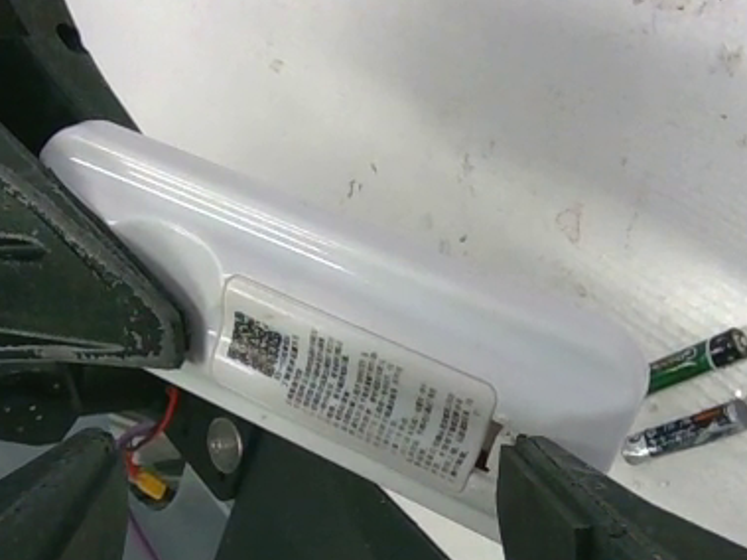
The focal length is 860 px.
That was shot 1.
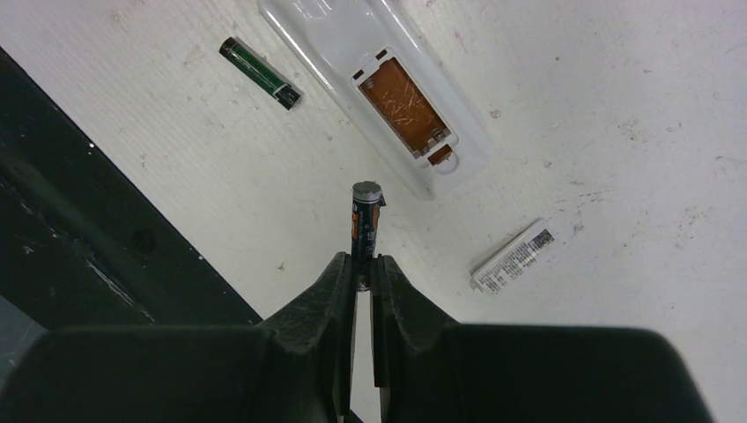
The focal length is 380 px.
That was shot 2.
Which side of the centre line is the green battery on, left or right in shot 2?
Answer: Left
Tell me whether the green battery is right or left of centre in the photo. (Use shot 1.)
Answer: Right
